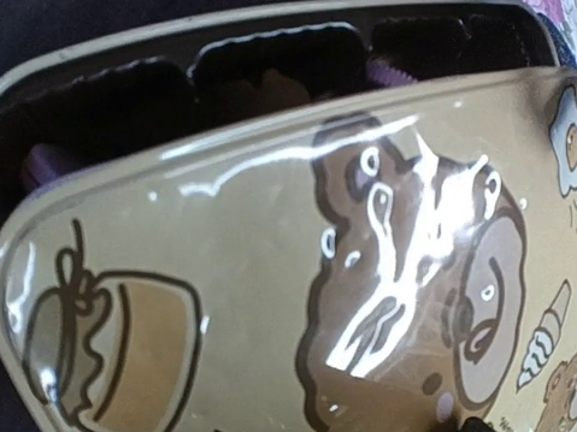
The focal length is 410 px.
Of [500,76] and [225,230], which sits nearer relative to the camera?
[225,230]

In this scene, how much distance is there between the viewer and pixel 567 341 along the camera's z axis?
0.382 ft

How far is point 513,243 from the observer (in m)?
0.092

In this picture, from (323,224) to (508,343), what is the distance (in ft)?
0.227

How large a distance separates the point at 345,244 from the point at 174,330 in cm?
3.2

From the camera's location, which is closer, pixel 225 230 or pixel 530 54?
pixel 225 230

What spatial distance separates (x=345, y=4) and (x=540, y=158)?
0.217 ft

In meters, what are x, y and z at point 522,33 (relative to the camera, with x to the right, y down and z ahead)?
(0.087, -0.069, 0.124)

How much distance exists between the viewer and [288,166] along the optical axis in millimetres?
65

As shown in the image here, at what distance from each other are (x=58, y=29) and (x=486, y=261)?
0.141 meters

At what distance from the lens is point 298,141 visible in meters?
0.066

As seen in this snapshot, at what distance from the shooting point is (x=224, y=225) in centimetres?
6.2

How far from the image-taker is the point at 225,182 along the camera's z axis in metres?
0.062

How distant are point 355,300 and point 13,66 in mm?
121

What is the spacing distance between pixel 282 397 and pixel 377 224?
0.118ft

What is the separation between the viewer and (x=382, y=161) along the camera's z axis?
0.239ft

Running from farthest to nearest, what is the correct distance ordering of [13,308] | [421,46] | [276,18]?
[421,46] → [276,18] → [13,308]

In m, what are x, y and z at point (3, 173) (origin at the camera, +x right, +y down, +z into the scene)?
(-0.055, -0.009, 0.065)

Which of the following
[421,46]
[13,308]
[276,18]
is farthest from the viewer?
[421,46]

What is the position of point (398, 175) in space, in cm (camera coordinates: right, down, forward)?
(2.1, -0.8, 7.4)

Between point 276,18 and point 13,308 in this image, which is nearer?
point 13,308

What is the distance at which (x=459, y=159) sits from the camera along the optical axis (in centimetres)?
8.2

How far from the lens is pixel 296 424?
69mm
